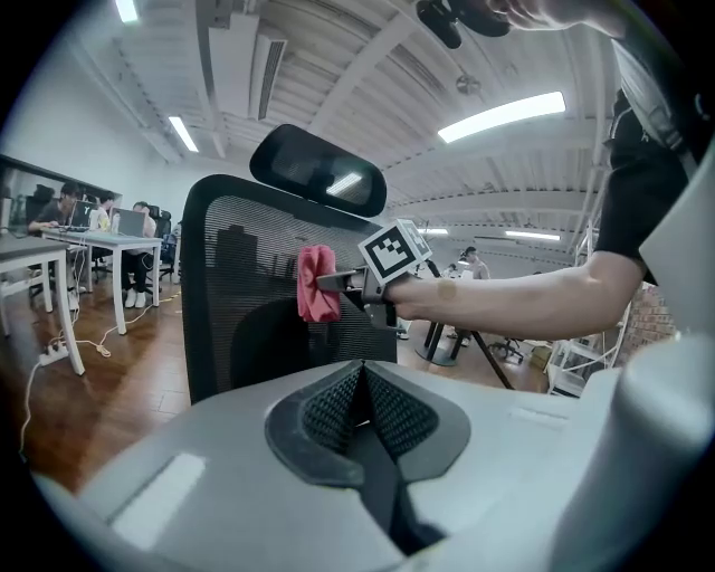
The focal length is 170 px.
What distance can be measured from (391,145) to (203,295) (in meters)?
3.201

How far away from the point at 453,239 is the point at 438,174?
8.993 feet

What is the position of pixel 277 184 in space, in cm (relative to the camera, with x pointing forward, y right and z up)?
(31.4, -17.8, 21.1)

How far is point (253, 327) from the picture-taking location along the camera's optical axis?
23.7cm

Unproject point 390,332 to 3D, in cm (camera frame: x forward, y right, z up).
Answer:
(39.3, 7.4, -12.1)

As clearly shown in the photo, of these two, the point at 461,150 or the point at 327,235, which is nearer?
the point at 327,235

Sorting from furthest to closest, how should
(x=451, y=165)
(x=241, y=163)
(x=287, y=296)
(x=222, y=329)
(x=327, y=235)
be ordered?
(x=241, y=163), (x=451, y=165), (x=327, y=235), (x=287, y=296), (x=222, y=329)

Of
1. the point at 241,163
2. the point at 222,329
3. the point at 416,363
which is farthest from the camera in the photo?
the point at 241,163

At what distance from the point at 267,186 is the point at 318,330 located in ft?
1.022

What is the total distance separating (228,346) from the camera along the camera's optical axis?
0.208 meters

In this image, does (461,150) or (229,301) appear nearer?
(229,301)

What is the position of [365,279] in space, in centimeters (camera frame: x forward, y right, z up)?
(25.0, 0.9, 0.3)

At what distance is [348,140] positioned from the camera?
2349 mm

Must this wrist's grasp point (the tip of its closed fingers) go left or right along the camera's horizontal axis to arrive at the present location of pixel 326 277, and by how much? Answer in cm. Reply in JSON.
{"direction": "left", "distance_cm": 6.5}

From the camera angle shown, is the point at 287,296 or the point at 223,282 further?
the point at 287,296

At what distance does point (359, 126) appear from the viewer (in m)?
1.993

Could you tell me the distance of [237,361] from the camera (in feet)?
0.692

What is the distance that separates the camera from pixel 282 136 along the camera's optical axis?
270 mm

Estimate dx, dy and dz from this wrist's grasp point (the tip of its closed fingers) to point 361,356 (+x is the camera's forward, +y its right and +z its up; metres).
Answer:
(0.229, -0.005, -0.105)

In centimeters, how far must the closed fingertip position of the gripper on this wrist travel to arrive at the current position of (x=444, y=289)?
15.7

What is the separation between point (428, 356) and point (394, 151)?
10.512ft

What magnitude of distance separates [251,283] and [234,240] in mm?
81

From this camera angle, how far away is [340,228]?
38.3 centimetres

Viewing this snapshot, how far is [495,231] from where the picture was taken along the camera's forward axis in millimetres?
3781

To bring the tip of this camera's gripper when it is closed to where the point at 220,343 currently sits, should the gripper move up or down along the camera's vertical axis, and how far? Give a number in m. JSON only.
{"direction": "down", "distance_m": 0.039}

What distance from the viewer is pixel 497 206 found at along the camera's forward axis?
2.550 metres

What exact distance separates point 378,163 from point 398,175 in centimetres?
46.9
